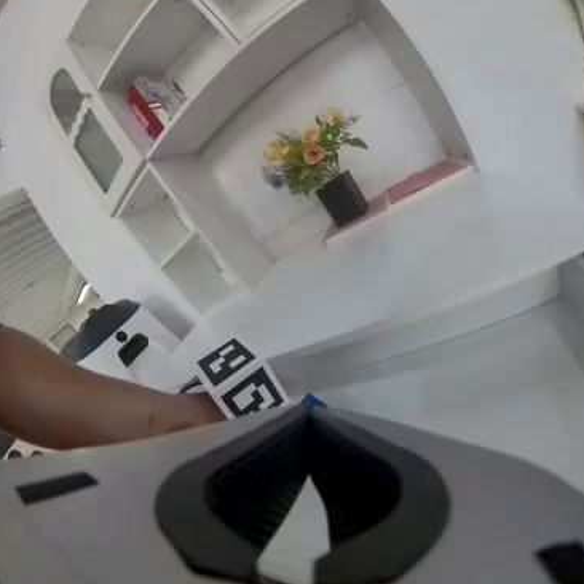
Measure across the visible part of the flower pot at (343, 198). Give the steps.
Physical size ≈ 10.3 cm
Edge pixels: (325, 210), (360, 189)
Apparent size = √((360 - 325)² + (210 - 189)²) = 41 px
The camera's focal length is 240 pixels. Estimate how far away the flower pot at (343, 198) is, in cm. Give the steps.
Distance from the camera = focal length · physical size / apparent size = 240 · 10.3 / 41 = 60.3 cm
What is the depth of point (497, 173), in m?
0.384
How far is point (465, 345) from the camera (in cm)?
30.4
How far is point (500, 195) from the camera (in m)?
0.317
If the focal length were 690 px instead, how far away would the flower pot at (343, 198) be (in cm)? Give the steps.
Distance from the camera = focal length · physical size / apparent size = 690 · 10.3 / 41 = 173.3 cm
